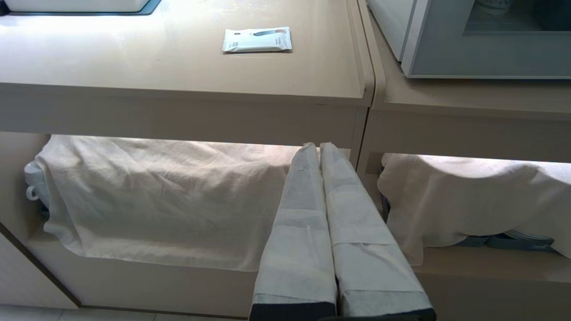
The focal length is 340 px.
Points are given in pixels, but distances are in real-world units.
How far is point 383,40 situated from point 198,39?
0.343 metres

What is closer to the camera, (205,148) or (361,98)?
(361,98)

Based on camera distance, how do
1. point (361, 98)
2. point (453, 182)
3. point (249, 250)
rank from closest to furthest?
1. point (361, 98)
2. point (453, 182)
3. point (249, 250)

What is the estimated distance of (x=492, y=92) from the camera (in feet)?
1.678

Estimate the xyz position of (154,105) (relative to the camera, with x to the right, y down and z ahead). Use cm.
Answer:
(-20.4, -8.6, 53.0)

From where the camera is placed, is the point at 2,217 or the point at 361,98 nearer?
the point at 361,98

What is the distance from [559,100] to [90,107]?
72.2cm

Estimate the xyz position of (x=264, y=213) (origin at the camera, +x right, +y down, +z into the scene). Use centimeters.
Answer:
(-5.2, 12.9, 82.5)

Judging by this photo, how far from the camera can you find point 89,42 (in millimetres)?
632

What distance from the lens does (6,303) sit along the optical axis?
1.139 meters

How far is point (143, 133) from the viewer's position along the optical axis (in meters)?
0.572

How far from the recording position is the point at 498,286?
2.771 ft

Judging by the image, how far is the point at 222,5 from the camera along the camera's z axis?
2.574ft

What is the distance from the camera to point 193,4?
79.0 cm

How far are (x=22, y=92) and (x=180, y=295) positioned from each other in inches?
28.41

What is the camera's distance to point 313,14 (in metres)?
0.744

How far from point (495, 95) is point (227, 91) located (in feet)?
1.320

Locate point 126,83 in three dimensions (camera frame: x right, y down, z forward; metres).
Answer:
(-0.244, -0.118, 0.524)

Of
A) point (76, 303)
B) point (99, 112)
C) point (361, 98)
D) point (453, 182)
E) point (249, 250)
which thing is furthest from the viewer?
point (76, 303)

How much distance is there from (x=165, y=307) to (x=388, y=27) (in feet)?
3.452

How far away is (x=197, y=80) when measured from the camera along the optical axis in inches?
20.85

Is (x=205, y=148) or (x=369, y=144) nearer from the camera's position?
(x=369, y=144)

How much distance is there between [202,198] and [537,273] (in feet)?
2.820
